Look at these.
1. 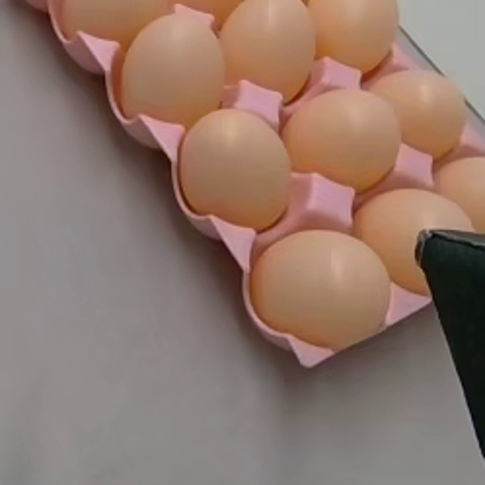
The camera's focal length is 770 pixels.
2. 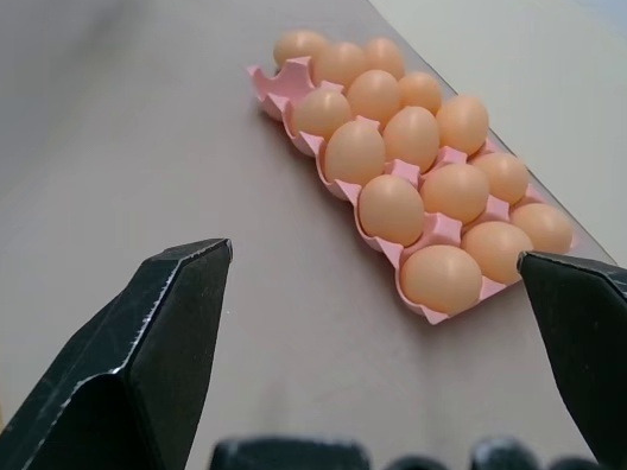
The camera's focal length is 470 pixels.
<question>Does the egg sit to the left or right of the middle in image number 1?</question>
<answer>right</answer>
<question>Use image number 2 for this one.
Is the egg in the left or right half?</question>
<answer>right</answer>
